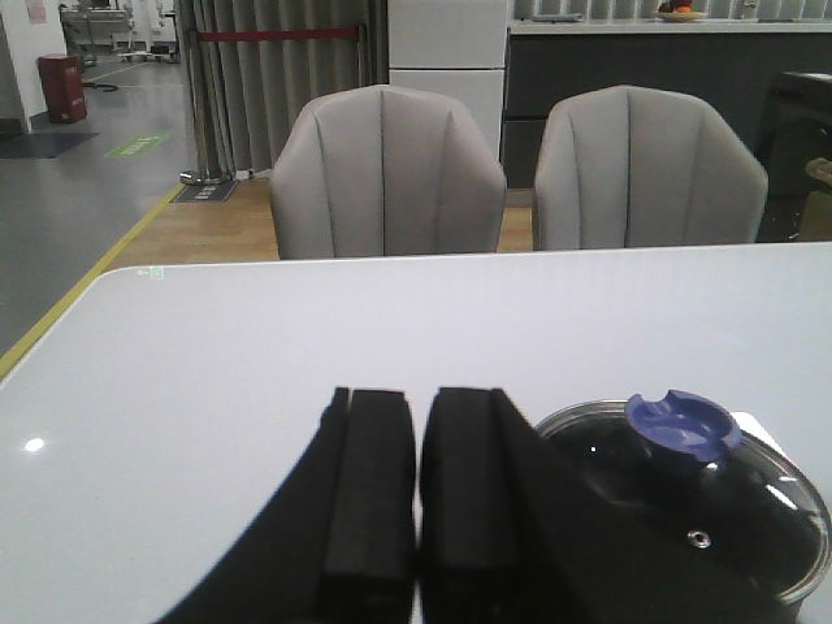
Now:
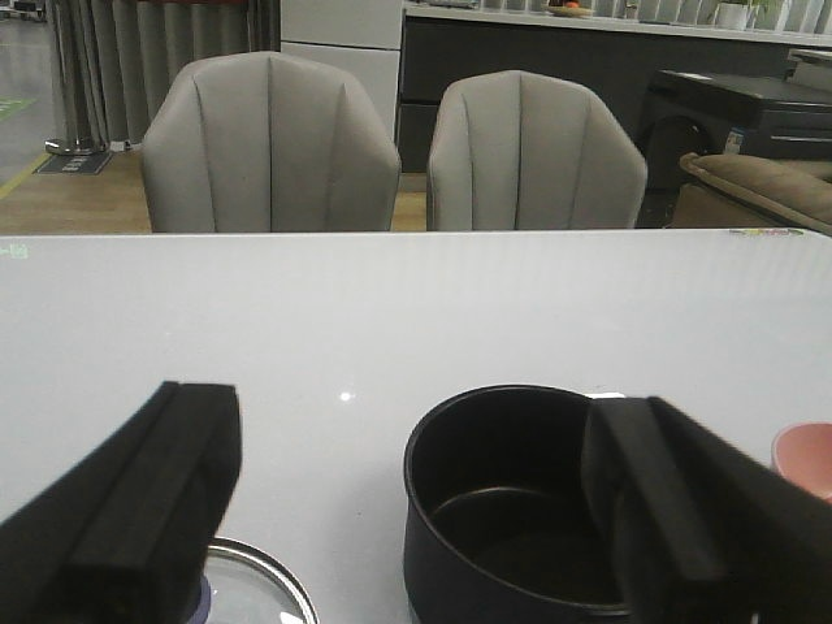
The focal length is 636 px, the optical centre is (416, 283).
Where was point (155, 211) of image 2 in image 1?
[282, 238]
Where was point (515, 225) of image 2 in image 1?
[626, 241]
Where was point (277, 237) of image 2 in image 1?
[395, 260]
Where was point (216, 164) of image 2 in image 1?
[335, 192]
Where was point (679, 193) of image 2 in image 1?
[806, 200]
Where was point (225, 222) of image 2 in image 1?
[343, 247]
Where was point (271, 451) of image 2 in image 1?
hidden
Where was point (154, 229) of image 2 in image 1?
[281, 255]
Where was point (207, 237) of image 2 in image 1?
[331, 262]
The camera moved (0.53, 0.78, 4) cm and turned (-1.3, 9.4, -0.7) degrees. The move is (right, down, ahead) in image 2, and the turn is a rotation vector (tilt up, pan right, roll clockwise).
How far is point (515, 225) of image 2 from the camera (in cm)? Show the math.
Match in image 1: (626, 241)
Lens distortion: small
With the camera's turn undone = (626, 241) rotated by (1.3, -9.4, 0.7) degrees = (516, 230)
Shift in y = 230 - 225 = 5 px, too small to triangulate
Depth ≈ 141.6 cm
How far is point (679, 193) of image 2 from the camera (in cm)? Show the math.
Match in image 1: (806, 200)
Lens distortion: small
With the camera's turn undone = (806, 200) rotated by (1.3, -9.4, 0.7) degrees = (676, 196)
Shift in x = 676 - 679 = -3 px, too small to triangulate
Depth ≈ 183.4 cm
